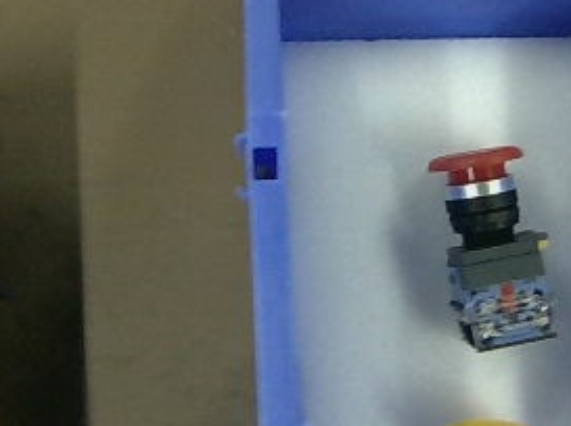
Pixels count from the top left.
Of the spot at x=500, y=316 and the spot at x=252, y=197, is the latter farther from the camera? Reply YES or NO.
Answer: NO
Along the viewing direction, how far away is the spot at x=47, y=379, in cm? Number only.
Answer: 43.7
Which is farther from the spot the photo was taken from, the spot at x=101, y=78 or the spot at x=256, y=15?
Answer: spot at x=101, y=78
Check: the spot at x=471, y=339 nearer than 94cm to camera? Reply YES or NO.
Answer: YES
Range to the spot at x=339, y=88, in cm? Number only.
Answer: 41.5
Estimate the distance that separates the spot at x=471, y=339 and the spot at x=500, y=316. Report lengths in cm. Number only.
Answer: 1.6
